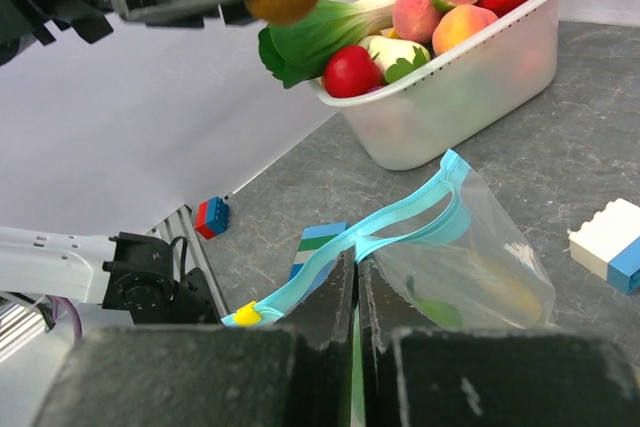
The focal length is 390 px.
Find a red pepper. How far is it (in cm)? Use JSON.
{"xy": [353, 76], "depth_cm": 48.7}
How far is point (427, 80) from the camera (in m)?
0.434
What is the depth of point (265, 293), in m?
0.513
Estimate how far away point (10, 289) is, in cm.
38.2
